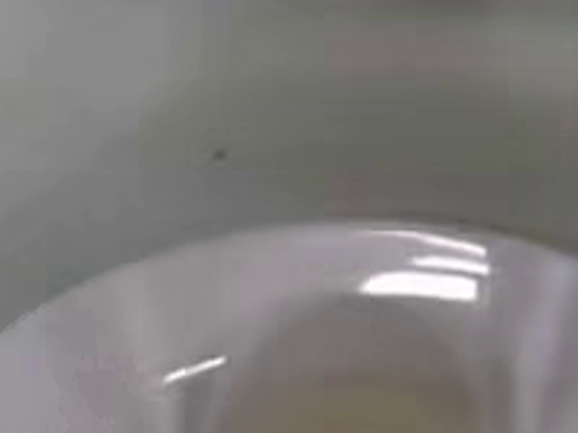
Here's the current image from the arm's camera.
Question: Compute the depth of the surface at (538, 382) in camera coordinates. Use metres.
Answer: ~0.244m.

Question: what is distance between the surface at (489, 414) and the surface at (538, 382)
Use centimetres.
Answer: ~1.6cm.

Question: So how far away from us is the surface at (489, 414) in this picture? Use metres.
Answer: ~0.242m.

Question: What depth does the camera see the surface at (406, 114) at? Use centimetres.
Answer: ~27.1cm.

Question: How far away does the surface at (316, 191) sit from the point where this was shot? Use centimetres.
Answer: ~26.5cm.

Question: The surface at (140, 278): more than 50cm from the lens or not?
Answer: Nope.

